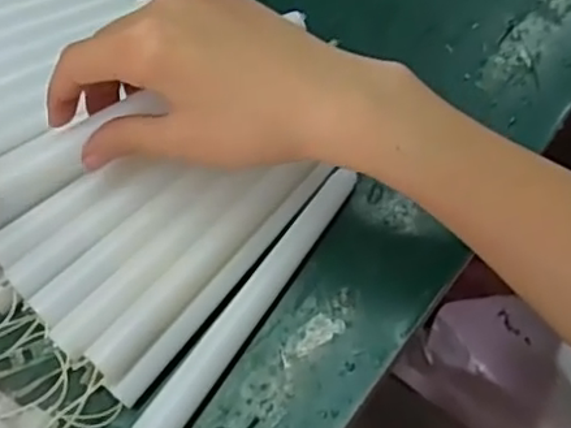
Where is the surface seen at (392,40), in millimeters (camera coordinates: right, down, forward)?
(56, -90, 399)

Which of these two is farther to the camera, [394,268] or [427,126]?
[394,268]

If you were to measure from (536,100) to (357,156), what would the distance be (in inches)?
5.56

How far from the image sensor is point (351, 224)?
361 mm

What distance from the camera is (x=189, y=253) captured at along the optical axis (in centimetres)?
33.9

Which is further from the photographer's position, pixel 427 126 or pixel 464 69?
pixel 464 69

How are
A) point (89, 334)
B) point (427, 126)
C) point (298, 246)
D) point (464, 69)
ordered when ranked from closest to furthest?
1. point (427, 126)
2. point (89, 334)
3. point (298, 246)
4. point (464, 69)

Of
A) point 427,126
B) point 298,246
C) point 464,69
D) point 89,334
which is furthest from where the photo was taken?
point 464,69

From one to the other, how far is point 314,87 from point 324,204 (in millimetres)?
97

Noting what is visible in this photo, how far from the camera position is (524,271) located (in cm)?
30.1

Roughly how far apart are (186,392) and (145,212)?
80 millimetres

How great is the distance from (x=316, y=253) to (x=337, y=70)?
107 millimetres

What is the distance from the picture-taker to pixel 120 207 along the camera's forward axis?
34.8cm

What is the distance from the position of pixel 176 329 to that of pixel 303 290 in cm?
6.0

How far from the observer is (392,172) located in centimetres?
28.1

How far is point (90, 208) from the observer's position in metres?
0.348

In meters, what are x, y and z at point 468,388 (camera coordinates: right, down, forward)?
(0.223, 0.211, 0.949)

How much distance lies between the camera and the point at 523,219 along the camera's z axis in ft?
0.953

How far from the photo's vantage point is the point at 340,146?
0.923ft

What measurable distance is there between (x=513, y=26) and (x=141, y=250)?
22.3 centimetres

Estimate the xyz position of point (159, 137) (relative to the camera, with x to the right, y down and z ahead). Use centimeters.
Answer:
(-4.9, -3.0, 30.4)

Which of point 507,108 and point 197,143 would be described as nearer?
point 197,143

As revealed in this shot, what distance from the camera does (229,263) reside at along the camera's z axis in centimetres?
34.6
